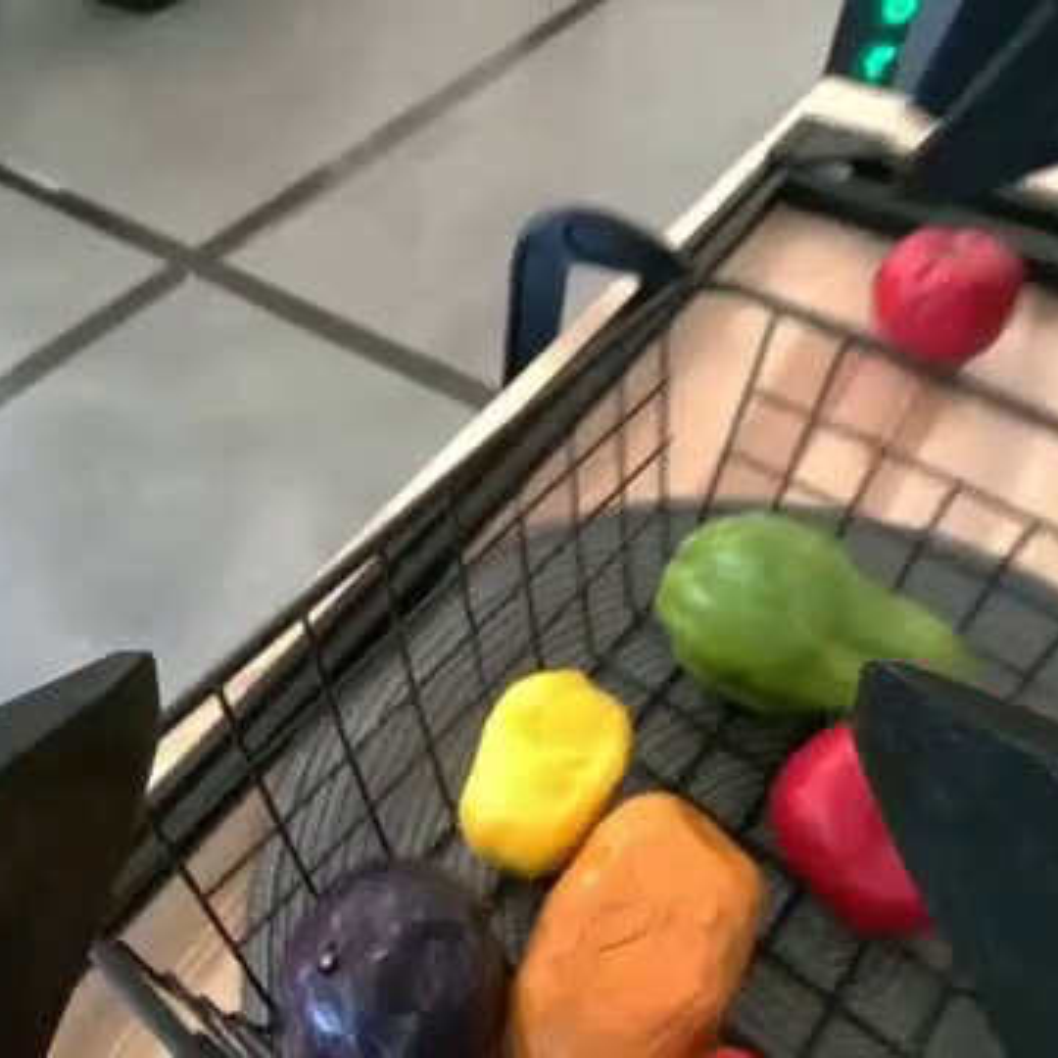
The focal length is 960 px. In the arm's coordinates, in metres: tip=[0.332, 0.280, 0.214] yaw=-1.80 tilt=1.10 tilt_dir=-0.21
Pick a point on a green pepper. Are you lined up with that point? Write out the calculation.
Green pepper: at (777, 612)
Spot straight below the gripper: below the picture
Offset right in the picture ≈ 0.095 m
Offset up in the picture ≈ 0.135 m
Picture right, in the arm's axes = (cos(yaw), sin(yaw)) = (cos(-1.80), sin(-1.80)) = (-0.227, -0.974)
Picture up, in the arm's axes = (-sin(yaw), cos(yaw)) = (0.974, -0.227)
Move = offset right * picture right + offset up * picture up = 0.095 * (-0.227, -0.974) + 0.135 * (0.974, -0.227) = (0.110, -0.123) m
Target = tip + move = (0.332, 0.280) + (0.110, -0.123) = (0.442, 0.157) m
Length of the move = sqrt(0.110^2 + (-0.123)^2) = 0.165 m
Lined up (within 0.02 m)? 0.165 >= 0.02, so no
